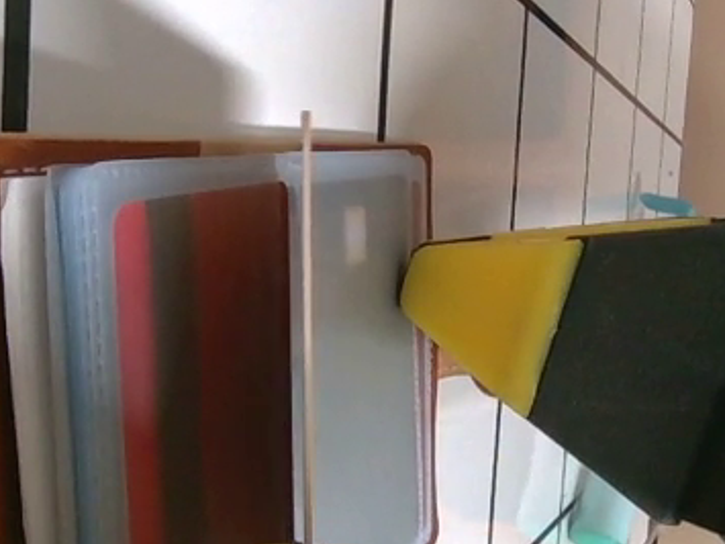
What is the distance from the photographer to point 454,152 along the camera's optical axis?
0.22 m

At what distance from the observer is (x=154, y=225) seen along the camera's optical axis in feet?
0.30

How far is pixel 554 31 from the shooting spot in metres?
0.30

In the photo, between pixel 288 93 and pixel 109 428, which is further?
pixel 288 93

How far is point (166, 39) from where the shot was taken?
120 millimetres

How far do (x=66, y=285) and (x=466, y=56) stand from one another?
17.0cm

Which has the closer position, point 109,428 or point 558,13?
point 109,428

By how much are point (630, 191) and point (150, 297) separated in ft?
1.32

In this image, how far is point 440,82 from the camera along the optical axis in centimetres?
21.2

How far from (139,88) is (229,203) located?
0.97 inches

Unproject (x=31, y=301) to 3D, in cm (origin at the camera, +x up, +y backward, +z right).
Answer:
(-0.3, -7.6, -3.2)

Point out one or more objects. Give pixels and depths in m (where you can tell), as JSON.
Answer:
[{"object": "red card", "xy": [209, 383], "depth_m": 0.103}, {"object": "tan credit card", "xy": [307, 332]}]

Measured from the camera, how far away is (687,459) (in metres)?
0.15

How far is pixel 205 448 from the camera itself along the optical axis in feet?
0.33

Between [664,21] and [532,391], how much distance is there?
42.0cm

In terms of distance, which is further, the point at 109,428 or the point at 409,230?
the point at 409,230

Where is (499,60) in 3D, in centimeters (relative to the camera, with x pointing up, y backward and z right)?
(6.4, -25.0, 4.1)

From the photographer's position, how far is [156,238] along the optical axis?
0.303 ft
